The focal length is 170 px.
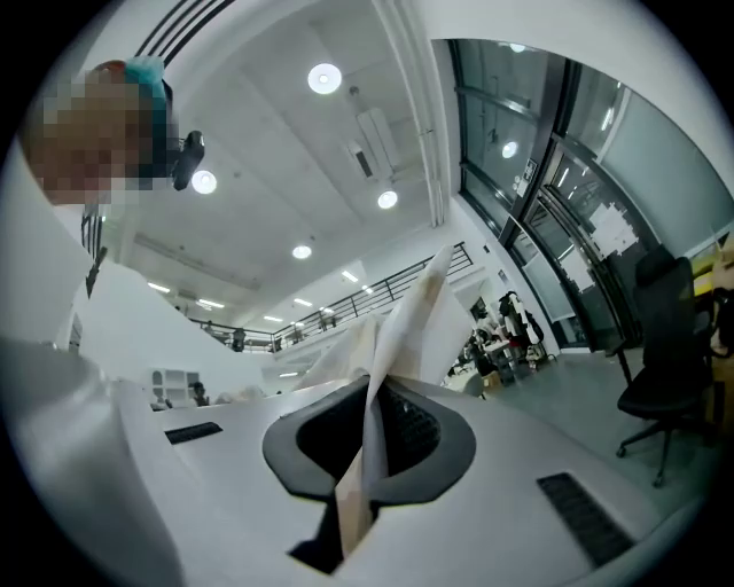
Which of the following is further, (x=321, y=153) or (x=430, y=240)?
(x=430, y=240)

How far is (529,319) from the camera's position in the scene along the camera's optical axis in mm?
2515

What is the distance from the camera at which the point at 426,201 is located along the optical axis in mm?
4976

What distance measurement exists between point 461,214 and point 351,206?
10.601 ft

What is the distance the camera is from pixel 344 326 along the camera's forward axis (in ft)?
16.125

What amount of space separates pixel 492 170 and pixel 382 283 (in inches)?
158.33

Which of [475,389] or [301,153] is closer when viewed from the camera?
[475,389]

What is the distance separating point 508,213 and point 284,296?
721.0cm

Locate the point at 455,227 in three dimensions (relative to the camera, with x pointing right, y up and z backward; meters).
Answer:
(2.305, 1.920, -4.619)

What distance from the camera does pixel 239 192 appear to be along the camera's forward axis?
336.3 centimetres

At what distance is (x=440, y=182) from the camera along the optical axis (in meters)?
3.825

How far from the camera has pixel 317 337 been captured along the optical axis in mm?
5131

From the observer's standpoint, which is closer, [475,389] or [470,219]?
[475,389]

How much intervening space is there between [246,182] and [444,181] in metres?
4.964

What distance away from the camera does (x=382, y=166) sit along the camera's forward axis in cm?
348.7

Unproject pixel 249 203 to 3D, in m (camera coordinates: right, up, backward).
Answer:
(-3.452, 2.433, -3.744)

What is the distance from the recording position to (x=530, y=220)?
2.126m
